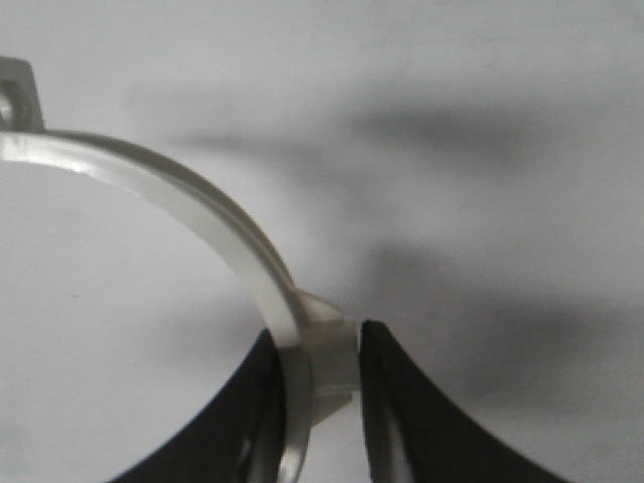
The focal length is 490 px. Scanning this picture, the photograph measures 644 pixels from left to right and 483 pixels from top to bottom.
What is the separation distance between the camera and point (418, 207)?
0.605ft

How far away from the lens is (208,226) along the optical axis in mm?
99

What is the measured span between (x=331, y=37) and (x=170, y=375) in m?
0.140

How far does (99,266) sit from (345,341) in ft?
0.389

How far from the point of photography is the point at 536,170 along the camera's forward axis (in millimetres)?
183

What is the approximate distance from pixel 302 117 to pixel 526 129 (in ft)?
0.268

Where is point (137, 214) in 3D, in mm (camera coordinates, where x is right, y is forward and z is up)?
(-67, 184, 6)

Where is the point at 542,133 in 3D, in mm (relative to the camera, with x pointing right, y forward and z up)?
(81, 181, 35)

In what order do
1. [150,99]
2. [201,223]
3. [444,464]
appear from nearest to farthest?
[444,464]
[201,223]
[150,99]

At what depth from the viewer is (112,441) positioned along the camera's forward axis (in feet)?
0.641

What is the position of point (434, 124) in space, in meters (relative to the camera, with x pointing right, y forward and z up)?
(0.042, 0.181, 0.038)

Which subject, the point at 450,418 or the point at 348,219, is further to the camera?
the point at 348,219

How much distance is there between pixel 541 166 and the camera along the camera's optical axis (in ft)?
0.600

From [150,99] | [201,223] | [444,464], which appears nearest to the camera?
[444,464]

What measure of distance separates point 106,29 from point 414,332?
0.515 feet

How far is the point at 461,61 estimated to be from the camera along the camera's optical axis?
17.8 centimetres

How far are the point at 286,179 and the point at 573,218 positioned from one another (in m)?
0.107

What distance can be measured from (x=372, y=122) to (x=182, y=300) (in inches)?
3.83

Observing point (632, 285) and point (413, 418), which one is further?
point (632, 285)

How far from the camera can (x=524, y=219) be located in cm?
18.5

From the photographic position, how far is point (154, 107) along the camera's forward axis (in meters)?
0.179

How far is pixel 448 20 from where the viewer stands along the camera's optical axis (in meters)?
0.176

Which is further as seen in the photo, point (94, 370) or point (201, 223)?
point (94, 370)
